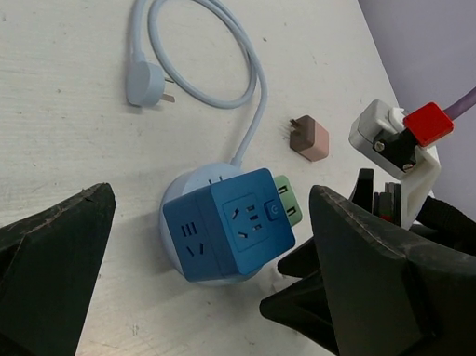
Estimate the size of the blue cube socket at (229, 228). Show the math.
Real size: about 7.8 cm
Endpoints: (175, 247), (283, 211)
Size in pixels = sqrt((283 - 175)^2 + (247 - 211)^2) = 114 px
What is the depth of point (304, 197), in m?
0.426
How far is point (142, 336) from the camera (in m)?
0.253
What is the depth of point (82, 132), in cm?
27.4
